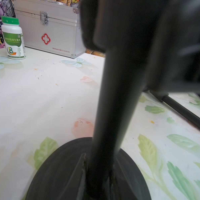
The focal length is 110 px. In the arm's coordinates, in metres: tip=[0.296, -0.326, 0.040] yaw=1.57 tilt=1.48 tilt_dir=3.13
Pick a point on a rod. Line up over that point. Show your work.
Rod: at (190, 117)
Going straight down, the gripper lands at: (91, 185)
Offset right in the image ~ 0.197 m
Offset up in the image ~ 0.121 m
Image right, in the arm's axes = (cos(yaw), sin(yaw)) = (cos(1.57), sin(1.57)) = (0.001, 1.000)
Image up, in the arm's axes = (-sin(yaw), cos(yaw)) = (-1.000, 0.001)
Move = offset right * image right + offset up * image up = 0.197 * (0.001, 1.000) + 0.121 * (-1.000, 0.001) = (-0.121, 0.197) m
Goal = tip + move = (0.296, -0.326) + (-0.121, 0.197) = (0.175, -0.129) m
Length of the move = sqrt((-0.121)**2 + 0.197**2) = 0.231 m
Lined up already (within 0.02 m)? 0.231 >= 0.02, so no
